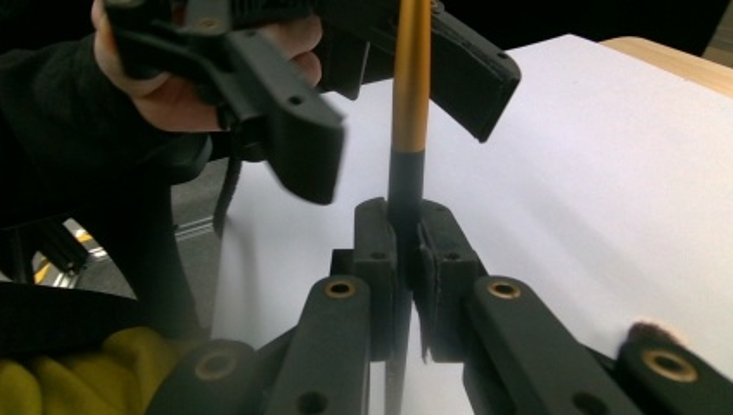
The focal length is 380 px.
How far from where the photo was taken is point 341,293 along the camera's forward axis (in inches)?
2.79

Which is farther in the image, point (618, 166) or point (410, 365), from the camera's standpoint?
point (618, 166)

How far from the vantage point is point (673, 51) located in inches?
19.85

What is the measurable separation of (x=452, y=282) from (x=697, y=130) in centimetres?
39.2

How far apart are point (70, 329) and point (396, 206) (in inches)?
13.88

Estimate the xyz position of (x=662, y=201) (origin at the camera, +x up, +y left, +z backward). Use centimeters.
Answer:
(0.4, -22.3, -27.9)

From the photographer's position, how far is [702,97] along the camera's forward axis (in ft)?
1.216

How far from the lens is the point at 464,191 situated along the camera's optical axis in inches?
12.70

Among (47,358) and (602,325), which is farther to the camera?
(47,358)

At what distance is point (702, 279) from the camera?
0.228 meters

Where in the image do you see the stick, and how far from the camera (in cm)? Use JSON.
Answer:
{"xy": [410, 78], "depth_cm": 8.0}

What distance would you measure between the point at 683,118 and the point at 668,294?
220 mm

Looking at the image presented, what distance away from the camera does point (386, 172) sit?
360 millimetres

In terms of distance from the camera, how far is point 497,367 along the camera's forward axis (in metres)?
0.057

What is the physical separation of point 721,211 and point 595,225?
8.5cm

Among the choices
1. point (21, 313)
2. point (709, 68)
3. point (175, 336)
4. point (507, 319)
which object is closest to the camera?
point (507, 319)

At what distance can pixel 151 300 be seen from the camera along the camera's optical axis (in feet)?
1.476

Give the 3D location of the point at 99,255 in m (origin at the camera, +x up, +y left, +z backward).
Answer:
(-0.180, 0.985, -1.377)
